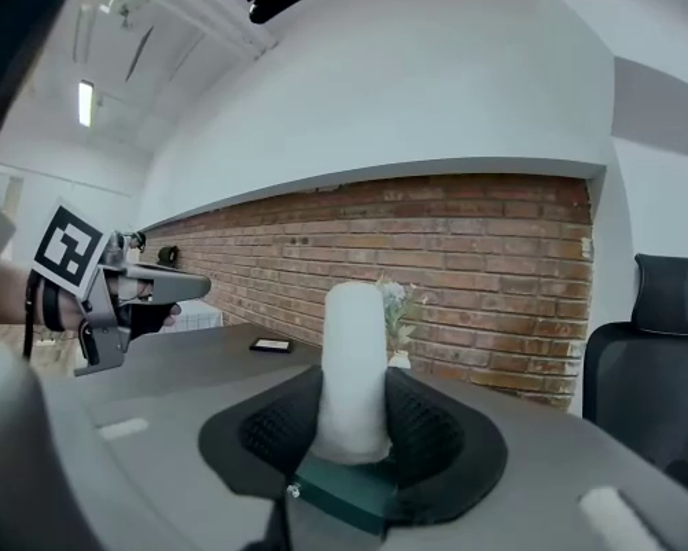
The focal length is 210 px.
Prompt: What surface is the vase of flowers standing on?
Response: A grey table.

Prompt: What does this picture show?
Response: A gripper with dark jaws holds a white cylindrical object over a grey table, with a brick wall behind and another hand-held gripper at the left.

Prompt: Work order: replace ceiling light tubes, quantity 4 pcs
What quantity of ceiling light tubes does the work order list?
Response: The work order lists 4 pcs.

Prompt: please estimate depth for point 258,216
Response: about 104.1 cm

Prompt: Give the depth of point 213,118 relative to the camera.
Response: about 129.5 cm

Prompt: Give the depth of the white roll seen at 356,330 relative to the camera.
Response: about 11.0 cm

Prompt: Which is nearer to us in this shot, point 370,390 or point 368,182?
Response: point 370,390

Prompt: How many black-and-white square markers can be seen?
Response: Just one.

